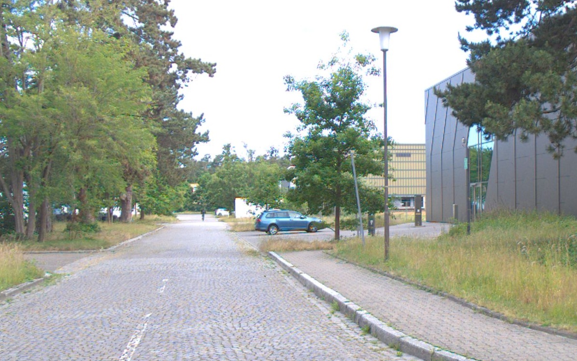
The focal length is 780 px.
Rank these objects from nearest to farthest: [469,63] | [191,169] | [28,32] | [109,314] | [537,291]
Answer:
[537,291], [109,314], [469,63], [28,32], [191,169]

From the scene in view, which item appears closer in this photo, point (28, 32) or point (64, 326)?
point (64, 326)

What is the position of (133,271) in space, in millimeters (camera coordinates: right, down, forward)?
(-4100, 2316, 21018)

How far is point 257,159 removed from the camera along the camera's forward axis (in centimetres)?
6217

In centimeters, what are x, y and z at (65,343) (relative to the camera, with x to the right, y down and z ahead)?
(-269, 188, 962)

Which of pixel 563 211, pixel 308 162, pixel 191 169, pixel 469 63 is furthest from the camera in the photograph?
pixel 191 169

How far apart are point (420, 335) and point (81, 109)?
22358mm

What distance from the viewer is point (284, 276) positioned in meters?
19.5

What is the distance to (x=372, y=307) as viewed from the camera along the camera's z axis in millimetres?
11802

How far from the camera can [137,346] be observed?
29.6 ft

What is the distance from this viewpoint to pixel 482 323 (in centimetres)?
991

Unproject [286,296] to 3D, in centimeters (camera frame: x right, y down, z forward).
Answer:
(-4, 209, 1465)

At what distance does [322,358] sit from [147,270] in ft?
44.1

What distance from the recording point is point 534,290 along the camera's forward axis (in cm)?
1065

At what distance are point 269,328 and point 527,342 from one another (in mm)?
3545

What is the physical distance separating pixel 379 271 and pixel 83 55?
57.5 feet

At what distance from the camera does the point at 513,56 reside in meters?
18.6

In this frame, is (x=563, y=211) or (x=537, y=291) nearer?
(x=537, y=291)

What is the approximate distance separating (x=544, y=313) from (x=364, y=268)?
9.23 m

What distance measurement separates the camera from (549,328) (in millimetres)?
9051

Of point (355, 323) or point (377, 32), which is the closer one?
point (355, 323)

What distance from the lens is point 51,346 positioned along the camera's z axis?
9.53 m

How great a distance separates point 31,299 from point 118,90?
1543 cm
